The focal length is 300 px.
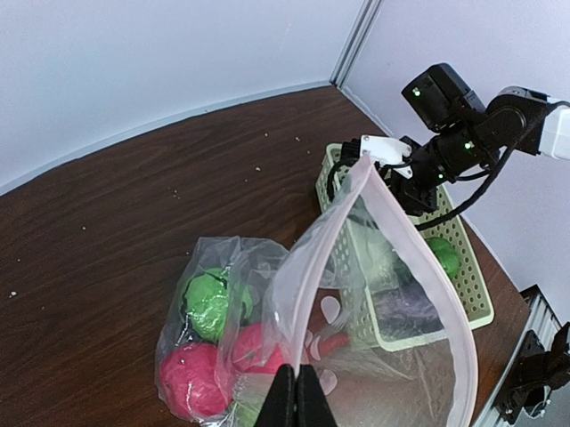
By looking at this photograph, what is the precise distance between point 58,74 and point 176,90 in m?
0.211

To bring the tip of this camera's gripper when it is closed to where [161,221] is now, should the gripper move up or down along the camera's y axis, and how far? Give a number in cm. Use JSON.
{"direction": "up", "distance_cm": 5.4}

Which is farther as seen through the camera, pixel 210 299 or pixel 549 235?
pixel 549 235

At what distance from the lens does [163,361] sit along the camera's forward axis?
0.837 ft

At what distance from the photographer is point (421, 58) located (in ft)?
1.728

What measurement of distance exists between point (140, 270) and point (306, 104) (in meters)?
0.467

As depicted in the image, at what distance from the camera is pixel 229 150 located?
0.479 meters

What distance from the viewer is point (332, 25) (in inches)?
21.70

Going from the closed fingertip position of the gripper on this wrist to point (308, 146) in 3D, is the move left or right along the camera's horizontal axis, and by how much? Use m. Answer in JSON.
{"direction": "right", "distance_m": 0.028}

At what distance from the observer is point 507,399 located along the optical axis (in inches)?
13.79

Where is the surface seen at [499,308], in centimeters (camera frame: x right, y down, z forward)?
(39.3, 16.3, 46.2)

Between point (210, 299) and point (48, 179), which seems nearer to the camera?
point (210, 299)

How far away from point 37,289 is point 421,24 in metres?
0.800

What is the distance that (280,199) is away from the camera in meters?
0.454

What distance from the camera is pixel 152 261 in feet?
1.145

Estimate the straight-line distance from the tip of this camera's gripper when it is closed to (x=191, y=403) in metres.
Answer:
0.205

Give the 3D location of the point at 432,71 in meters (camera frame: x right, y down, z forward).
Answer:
(0.157, -0.170, 0.283)

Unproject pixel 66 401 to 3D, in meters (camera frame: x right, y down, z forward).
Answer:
(-0.254, 0.201, 0.228)

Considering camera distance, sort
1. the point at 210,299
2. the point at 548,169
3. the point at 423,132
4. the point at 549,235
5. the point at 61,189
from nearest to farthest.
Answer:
the point at 210,299
the point at 61,189
the point at 548,169
the point at 549,235
the point at 423,132

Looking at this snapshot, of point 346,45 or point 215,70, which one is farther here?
point 346,45

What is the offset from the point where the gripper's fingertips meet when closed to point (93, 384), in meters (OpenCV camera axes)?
(-0.225, 0.129, 0.157)

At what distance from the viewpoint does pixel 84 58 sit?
11.88 inches

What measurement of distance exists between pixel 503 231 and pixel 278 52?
60.5 cm

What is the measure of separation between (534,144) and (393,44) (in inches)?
18.13

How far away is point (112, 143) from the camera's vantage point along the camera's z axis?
1.399 ft

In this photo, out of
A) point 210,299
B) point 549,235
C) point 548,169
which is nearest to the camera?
point 210,299

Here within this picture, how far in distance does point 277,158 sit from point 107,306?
0.345 metres
